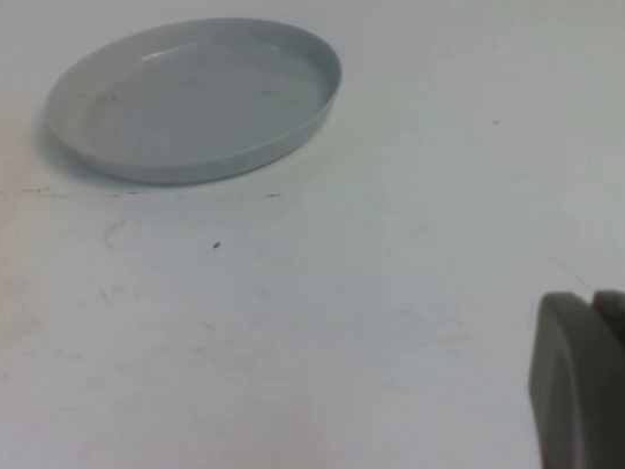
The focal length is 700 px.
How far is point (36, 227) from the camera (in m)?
0.36
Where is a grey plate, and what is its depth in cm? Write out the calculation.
Position in the image: (206, 98)
Endpoints: (49, 125), (341, 77)
Size in pixels = √((341 - 49)² + (125 - 77)²) = 296 px
Actual size ≈ 17.8 cm
Depth = focal length · actual size / size in pixels = 700 · 17.8 / 296 = 42.1 cm
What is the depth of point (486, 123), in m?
0.42
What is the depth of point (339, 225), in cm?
35.2
